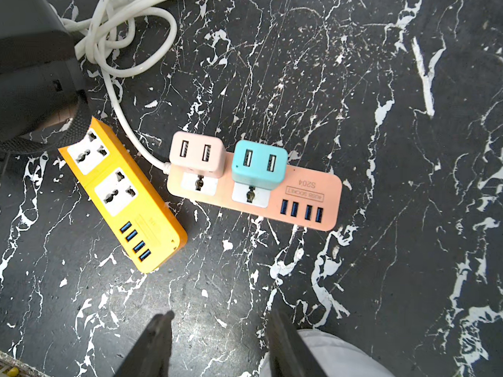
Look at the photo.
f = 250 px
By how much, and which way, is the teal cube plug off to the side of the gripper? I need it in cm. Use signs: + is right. +2.8
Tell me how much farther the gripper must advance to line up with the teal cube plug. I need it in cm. 11.3
